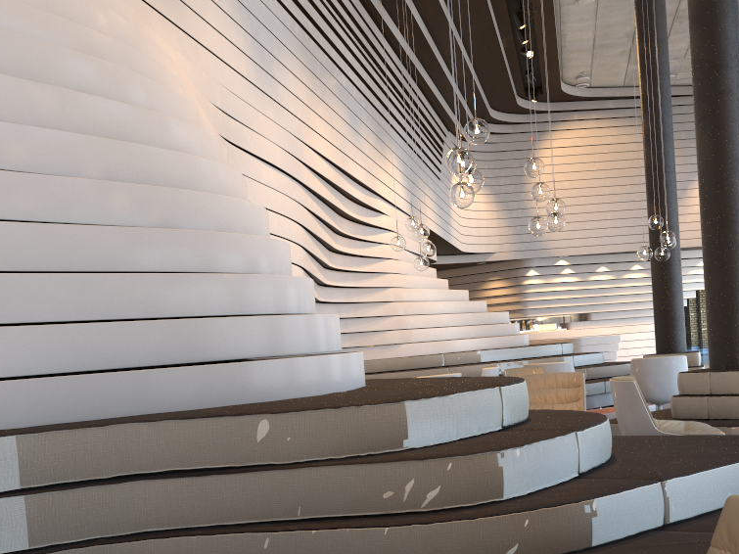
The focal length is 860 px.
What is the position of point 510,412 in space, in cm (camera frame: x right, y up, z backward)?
(56, -53, -335)

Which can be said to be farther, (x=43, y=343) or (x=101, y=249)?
(x=101, y=249)

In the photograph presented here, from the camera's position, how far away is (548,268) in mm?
19184

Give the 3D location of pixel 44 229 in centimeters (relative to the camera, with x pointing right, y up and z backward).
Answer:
(-114, 16, -312)

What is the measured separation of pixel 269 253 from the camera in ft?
12.8

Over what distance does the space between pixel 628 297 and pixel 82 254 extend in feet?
59.4

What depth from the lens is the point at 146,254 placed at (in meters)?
3.37

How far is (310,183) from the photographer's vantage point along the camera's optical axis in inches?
309

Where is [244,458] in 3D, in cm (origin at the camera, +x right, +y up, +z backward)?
(-41, -59, -278)

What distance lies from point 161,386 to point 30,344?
452mm

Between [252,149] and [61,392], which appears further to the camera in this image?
[252,149]

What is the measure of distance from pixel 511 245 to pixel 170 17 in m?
14.2

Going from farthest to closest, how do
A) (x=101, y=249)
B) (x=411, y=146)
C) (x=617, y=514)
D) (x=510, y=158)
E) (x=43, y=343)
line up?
(x=510, y=158)
(x=411, y=146)
(x=101, y=249)
(x=43, y=343)
(x=617, y=514)

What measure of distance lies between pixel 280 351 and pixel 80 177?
3.33 ft

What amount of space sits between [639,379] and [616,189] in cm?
1089

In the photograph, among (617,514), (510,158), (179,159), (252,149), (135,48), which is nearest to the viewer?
(617,514)

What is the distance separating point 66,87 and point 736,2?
5200 mm

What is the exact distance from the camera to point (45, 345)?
3.01 m

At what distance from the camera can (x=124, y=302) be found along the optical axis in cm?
323

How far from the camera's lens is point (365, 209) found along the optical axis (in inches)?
403

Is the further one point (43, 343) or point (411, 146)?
point (411, 146)

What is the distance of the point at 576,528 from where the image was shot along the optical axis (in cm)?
270

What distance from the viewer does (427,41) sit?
42.4 ft
